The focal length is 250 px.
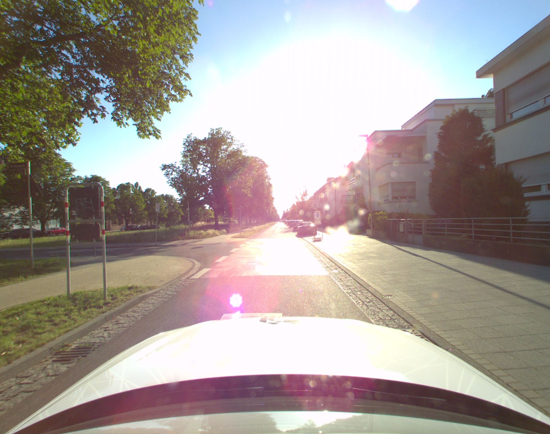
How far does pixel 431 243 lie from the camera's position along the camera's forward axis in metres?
10.8

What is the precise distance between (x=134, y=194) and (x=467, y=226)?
6078 cm

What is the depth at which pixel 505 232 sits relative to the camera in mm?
8544

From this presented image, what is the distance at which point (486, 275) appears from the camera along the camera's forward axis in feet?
18.8

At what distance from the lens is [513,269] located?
601cm

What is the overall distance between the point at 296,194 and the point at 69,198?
7163 cm

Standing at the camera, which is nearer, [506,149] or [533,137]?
[533,137]

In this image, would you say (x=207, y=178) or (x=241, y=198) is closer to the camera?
(x=207, y=178)

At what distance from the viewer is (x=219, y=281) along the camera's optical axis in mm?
6773

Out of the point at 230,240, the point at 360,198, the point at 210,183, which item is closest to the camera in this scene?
the point at 230,240

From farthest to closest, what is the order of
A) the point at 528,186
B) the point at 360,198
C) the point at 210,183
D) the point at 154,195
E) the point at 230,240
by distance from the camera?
the point at 154,195, the point at 210,183, the point at 360,198, the point at 230,240, the point at 528,186

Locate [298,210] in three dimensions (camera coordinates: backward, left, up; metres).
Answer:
(-72.68, -6.69, 1.70)

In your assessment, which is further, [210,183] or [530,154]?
[210,183]

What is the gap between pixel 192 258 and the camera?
11381 mm

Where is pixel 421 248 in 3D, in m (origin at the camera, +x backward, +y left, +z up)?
(-10.68, -6.18, -1.32)

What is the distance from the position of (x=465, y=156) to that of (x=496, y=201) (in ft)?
29.9

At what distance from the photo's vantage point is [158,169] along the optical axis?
3052 centimetres

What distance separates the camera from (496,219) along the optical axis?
8441mm

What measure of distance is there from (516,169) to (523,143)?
105 cm

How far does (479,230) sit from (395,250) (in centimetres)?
288

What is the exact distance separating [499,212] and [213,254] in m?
11.5

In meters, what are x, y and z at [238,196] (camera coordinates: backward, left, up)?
(-53.18, 7.78, 4.25)

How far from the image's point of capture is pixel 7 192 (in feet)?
99.5
